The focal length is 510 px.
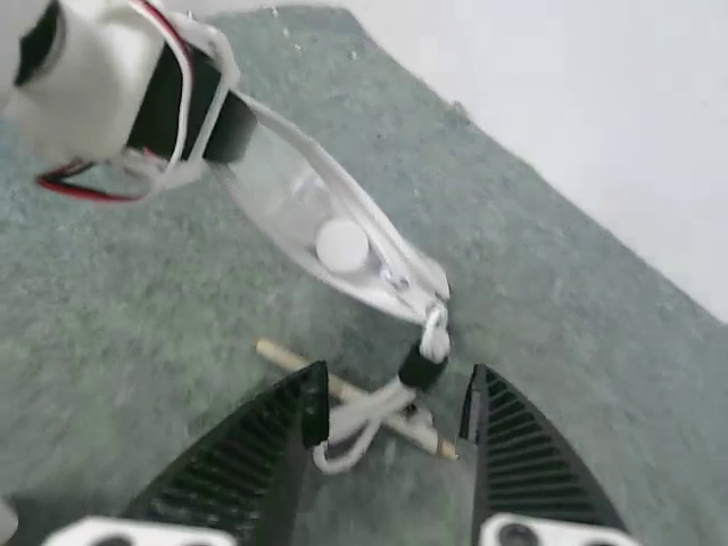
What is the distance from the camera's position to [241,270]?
38.2 cm

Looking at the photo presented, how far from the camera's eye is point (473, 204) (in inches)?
21.37

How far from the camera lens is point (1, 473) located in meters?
0.268

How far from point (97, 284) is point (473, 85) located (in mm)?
465

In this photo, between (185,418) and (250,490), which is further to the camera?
(185,418)

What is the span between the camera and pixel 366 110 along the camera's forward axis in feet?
1.964

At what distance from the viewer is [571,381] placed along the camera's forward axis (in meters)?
0.421

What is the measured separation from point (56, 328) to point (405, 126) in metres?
0.418

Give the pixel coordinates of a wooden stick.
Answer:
[286, 358]

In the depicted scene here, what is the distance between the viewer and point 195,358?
0.328 meters

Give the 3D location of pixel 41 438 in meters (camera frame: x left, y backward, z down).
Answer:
(0.183, -0.282, 0.091)

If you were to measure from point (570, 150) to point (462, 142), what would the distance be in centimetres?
12.0

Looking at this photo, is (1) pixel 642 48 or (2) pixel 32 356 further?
(1) pixel 642 48

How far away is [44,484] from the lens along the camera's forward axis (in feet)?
0.887

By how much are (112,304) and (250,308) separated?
3.51 inches

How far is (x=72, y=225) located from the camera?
1.247ft

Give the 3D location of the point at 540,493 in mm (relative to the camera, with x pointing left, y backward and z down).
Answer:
(-27, -84, 36)

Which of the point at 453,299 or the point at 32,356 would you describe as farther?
the point at 453,299
